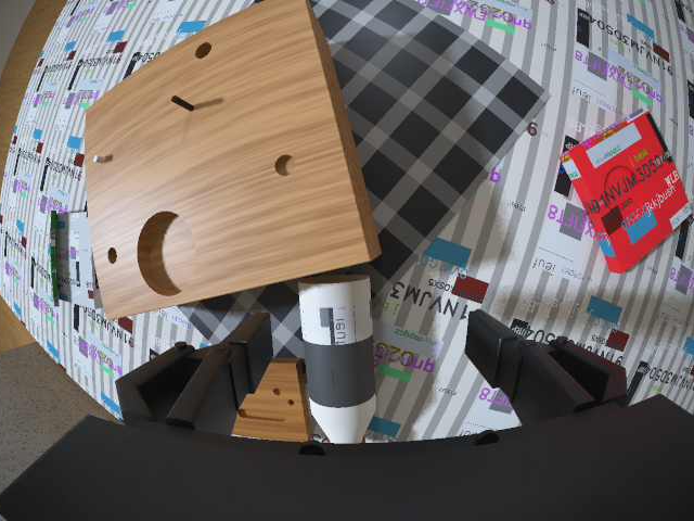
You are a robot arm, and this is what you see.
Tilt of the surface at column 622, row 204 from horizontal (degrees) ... 0
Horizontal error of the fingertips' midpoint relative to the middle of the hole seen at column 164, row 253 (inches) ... 5.5
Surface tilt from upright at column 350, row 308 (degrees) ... 55
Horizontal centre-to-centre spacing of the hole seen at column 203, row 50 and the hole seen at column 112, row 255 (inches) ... 6.3
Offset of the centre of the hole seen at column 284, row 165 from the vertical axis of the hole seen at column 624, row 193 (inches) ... 9.7
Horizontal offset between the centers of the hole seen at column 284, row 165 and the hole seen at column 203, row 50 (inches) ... 4.4
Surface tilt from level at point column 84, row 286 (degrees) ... 0
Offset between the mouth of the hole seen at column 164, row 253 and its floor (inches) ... 0.5
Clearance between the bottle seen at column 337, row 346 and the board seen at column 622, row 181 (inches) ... 7.0
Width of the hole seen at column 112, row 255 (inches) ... 0.5
